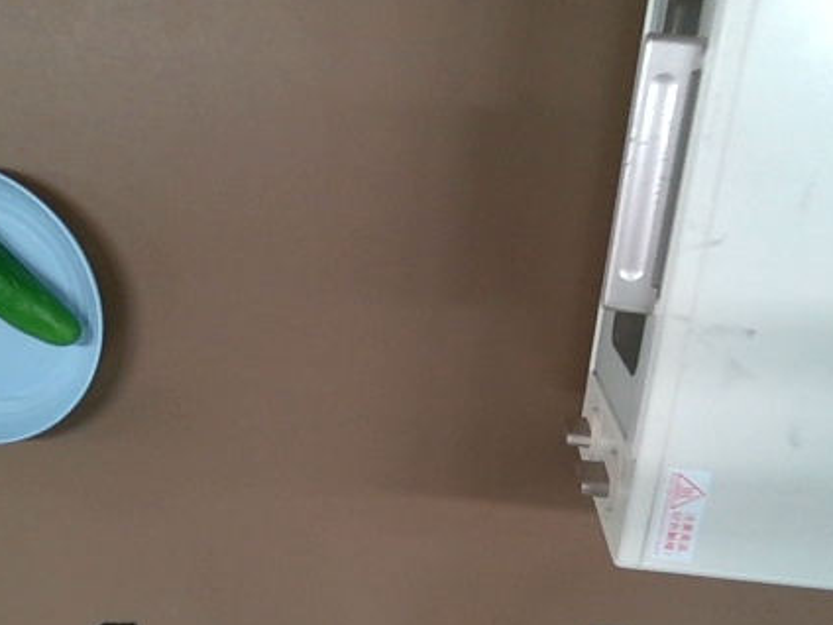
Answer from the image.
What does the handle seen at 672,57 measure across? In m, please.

0.026 m.

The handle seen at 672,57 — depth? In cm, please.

35.3 cm.

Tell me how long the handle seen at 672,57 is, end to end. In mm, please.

133 mm.

